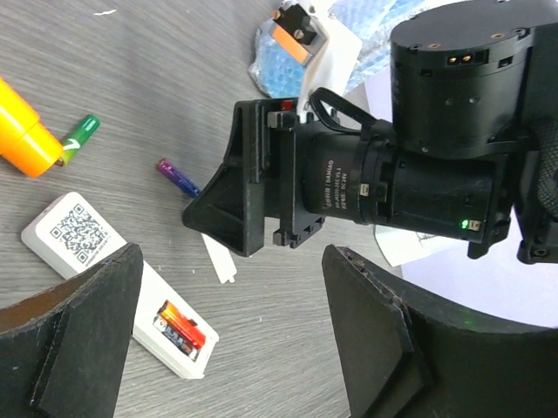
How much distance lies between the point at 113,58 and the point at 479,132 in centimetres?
25.3

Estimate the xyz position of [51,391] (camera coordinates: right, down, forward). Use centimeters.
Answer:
(-4.7, 3.8, 7.3)

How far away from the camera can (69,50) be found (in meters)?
0.246

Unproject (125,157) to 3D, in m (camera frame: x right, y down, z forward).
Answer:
(-0.113, -0.038, 0.266)

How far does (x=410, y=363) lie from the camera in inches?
3.26

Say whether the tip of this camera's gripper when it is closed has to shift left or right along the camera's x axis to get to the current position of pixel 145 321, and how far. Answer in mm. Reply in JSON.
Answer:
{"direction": "left", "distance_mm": 67}

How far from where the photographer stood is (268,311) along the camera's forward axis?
1.219 feet

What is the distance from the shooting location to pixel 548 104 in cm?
16.8

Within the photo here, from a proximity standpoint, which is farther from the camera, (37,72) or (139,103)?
(139,103)

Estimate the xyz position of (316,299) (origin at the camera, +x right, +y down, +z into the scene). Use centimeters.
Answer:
(4.4, 10.9, 45.9)

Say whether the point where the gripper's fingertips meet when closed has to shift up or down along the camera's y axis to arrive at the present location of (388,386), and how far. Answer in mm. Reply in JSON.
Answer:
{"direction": "down", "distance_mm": 25}

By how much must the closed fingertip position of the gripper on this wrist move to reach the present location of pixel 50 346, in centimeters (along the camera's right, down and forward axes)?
(-3.1, 0.9, -7.6)

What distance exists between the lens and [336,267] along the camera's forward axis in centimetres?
14.0

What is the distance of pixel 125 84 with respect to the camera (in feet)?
0.926

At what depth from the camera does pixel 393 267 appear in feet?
2.464

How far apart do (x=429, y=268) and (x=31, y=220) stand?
0.751 meters

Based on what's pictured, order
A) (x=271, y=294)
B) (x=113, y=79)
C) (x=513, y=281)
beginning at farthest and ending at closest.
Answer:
(x=513, y=281) > (x=271, y=294) > (x=113, y=79)

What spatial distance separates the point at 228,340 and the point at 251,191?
0.148 m

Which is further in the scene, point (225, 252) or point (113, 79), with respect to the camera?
point (225, 252)

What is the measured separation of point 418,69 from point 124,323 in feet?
0.500

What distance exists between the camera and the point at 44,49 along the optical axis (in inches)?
9.10

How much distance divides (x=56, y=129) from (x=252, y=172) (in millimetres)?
127

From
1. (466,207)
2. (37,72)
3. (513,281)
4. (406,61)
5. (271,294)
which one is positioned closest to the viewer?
(406,61)

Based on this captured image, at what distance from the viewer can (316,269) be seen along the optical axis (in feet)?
1.569

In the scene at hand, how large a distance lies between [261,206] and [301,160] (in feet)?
0.131

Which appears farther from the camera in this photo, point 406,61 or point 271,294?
point 271,294

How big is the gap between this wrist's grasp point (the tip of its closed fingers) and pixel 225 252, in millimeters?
192
